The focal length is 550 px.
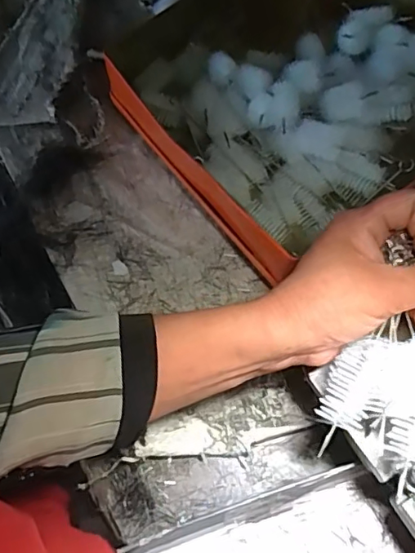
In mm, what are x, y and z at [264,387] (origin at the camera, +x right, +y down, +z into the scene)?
(42, 82, 410)

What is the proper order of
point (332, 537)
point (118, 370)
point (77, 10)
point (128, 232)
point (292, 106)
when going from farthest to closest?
point (77, 10), point (128, 232), point (292, 106), point (332, 537), point (118, 370)

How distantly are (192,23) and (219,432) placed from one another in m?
0.364

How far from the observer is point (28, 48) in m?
0.538

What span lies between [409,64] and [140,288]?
274 mm

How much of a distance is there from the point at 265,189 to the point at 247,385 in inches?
6.31

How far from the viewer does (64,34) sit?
0.543 meters

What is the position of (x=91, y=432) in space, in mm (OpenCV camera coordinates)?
(-67, 90, 312)

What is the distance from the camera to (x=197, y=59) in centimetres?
48.9

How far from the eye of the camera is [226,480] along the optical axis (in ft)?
1.309

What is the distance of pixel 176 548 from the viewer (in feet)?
1.240

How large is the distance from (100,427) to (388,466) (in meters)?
0.171

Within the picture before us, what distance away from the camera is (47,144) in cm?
50.2

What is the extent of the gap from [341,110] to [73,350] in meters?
0.262

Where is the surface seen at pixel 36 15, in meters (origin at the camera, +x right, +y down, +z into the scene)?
(-0.179, -0.273, 0.557)

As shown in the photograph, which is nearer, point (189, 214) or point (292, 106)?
point (292, 106)

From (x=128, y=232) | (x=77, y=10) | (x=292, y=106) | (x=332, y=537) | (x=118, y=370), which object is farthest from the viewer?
(x=77, y=10)

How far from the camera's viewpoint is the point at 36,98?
0.512m

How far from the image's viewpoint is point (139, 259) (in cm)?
46.0

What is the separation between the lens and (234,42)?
0.548 meters

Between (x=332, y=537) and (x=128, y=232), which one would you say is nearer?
(x=332, y=537)

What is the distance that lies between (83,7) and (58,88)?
0.346 feet
